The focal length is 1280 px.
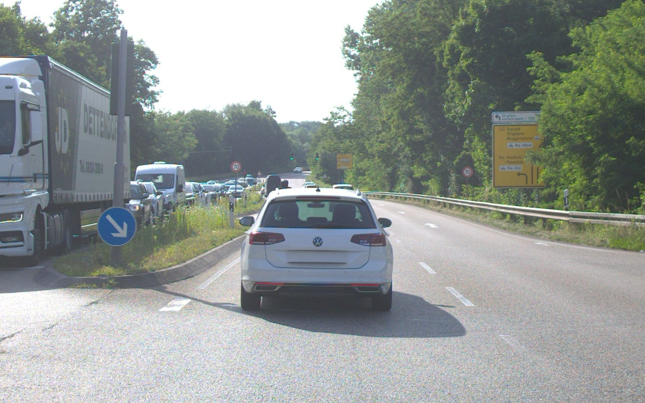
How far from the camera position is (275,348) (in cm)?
1184

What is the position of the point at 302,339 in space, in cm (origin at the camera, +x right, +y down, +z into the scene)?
(-19, 134, 1262)

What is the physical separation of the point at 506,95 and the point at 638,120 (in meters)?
25.4

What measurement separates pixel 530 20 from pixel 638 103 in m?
27.9

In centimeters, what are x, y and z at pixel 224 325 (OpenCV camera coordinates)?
(-103, 130, 1350)

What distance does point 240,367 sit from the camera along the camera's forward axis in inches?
418

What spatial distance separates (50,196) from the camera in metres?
23.9

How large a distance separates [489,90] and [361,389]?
6182cm

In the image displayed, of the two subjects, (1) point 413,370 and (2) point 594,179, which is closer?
(1) point 413,370

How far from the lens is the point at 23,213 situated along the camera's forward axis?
888 inches

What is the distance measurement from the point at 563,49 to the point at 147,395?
63.1 metres

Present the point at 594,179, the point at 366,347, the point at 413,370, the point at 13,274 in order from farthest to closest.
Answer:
the point at 594,179 > the point at 13,274 > the point at 366,347 > the point at 413,370

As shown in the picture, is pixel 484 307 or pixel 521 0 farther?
pixel 521 0

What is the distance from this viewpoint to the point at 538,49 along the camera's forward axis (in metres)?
69.8

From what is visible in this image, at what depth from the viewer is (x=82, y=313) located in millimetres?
14695

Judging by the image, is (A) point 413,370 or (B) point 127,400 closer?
(B) point 127,400

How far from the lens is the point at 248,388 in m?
9.50

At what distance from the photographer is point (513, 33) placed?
7171 centimetres

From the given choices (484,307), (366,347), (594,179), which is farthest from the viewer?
(594,179)

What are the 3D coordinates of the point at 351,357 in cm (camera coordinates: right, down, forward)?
(25, 135, 1124)

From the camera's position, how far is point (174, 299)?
53.4 feet

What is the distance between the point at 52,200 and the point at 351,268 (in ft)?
38.8

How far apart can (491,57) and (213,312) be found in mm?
58162
